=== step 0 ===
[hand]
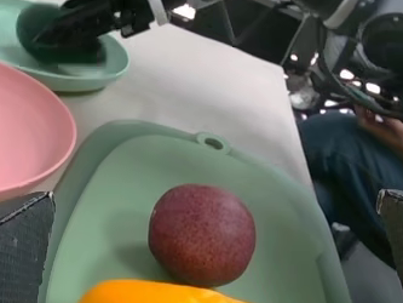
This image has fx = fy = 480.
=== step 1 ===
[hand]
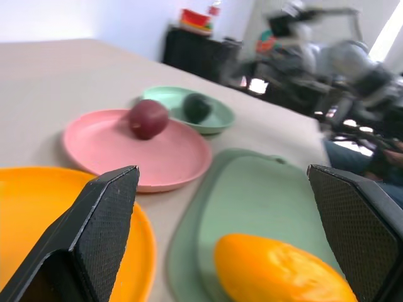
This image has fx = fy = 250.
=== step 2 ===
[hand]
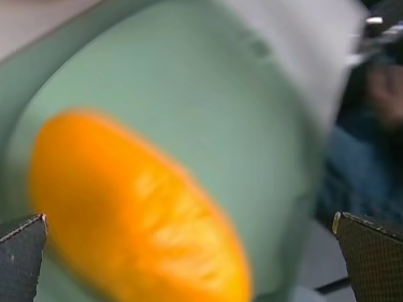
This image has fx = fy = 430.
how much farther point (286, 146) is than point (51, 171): 19.6 centimetres
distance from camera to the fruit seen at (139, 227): 14.2 centimetres
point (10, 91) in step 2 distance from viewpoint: 19.3 centimetres
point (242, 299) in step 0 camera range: 27.7 centimetres
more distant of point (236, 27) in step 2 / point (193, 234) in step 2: point (236, 27) in step 2
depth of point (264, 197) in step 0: 38.8 centimetres
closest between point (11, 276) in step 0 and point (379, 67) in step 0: point (11, 276) in step 0
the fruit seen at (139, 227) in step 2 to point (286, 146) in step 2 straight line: 21.8 centimetres
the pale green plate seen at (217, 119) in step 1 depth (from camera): 51.3 centimetres
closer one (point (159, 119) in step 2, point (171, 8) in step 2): point (159, 119) in step 2
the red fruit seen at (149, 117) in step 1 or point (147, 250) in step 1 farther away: the red fruit seen at (149, 117) in step 1
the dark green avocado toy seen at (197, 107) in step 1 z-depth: 46.1 centimetres
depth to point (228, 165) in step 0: 40.8 centimetres
